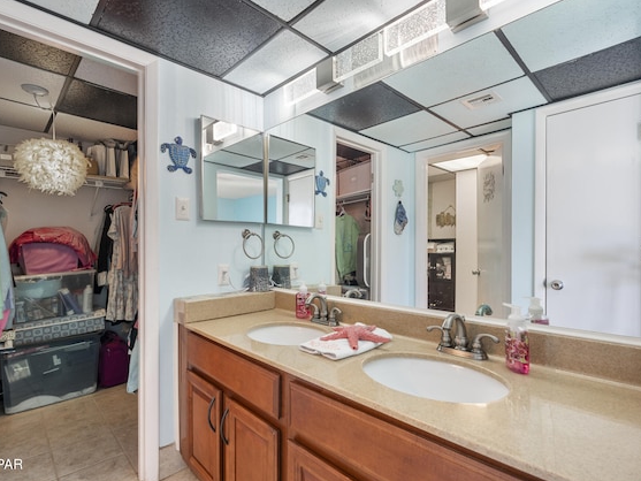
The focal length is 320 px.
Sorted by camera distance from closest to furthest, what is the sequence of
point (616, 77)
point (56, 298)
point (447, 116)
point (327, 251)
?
point (616, 77) → point (447, 116) → point (327, 251) → point (56, 298)

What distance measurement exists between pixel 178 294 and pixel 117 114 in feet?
5.20

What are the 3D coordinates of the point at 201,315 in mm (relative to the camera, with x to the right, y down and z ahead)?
(-603, 383, 1575)

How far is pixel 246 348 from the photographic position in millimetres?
1149

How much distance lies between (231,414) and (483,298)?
3.41 feet

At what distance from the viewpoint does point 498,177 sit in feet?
3.76

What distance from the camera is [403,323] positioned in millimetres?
1289

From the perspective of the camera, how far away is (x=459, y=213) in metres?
1.21

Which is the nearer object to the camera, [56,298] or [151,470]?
[151,470]

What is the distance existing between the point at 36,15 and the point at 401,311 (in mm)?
1909

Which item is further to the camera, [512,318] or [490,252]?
[490,252]

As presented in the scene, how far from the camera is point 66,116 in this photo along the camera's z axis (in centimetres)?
231

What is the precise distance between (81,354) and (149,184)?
1.86 m

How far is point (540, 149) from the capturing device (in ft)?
3.47

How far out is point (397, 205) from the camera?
55.6 inches

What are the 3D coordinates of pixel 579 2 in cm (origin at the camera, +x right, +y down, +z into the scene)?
(80, -74, 102)

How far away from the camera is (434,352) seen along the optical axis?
1.10 meters

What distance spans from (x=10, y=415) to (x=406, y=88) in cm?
330

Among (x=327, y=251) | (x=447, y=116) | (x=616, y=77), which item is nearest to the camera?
(x=616, y=77)

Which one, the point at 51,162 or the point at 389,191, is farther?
the point at 51,162

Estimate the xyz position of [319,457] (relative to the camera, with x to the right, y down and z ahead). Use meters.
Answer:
(0.00, 0.61, 0.89)

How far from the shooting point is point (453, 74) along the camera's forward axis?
1278 millimetres

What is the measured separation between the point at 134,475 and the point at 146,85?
2.00 meters
